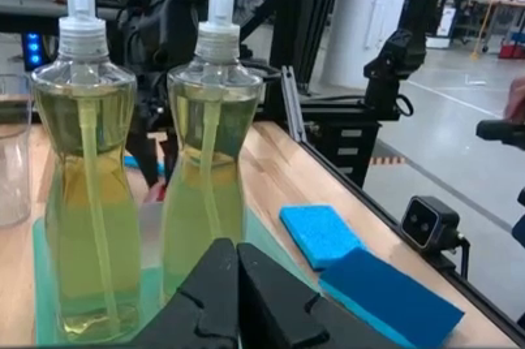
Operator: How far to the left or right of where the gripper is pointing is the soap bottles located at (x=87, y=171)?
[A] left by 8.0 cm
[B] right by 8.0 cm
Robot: A
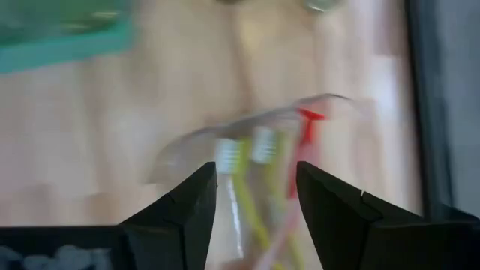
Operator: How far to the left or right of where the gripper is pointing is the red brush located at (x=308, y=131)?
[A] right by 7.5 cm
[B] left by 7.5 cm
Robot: A
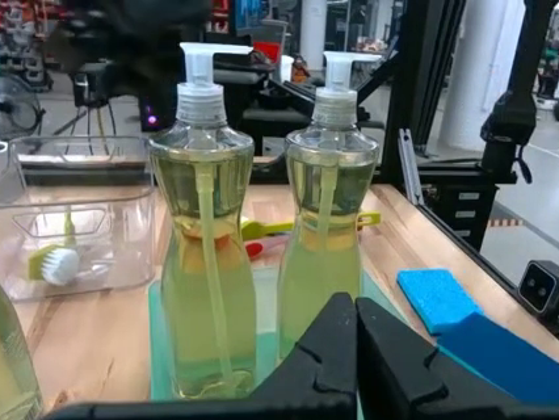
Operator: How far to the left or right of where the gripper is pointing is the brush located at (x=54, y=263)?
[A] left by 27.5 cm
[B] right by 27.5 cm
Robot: A
